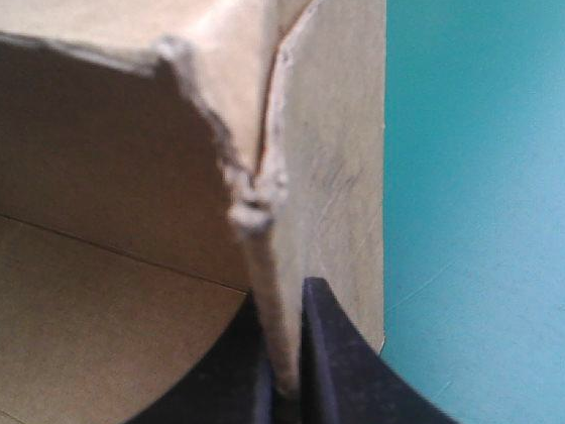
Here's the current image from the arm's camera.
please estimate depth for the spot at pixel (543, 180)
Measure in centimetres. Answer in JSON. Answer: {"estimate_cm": 26.7}
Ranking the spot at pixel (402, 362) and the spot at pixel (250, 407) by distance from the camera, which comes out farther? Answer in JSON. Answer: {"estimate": "spot at pixel (402, 362)"}
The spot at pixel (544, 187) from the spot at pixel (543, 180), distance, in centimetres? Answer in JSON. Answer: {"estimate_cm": 0.5}
